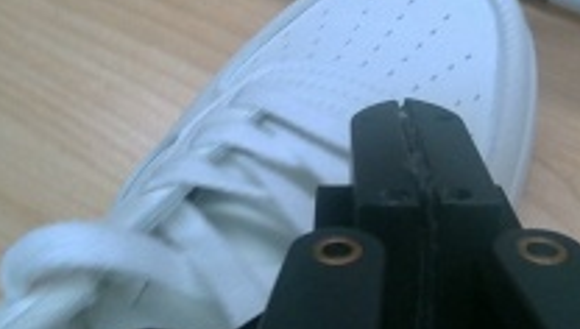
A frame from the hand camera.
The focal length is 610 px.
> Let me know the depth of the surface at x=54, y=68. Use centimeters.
26.1
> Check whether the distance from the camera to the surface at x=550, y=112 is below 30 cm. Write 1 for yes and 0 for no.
1
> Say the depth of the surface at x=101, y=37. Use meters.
0.264
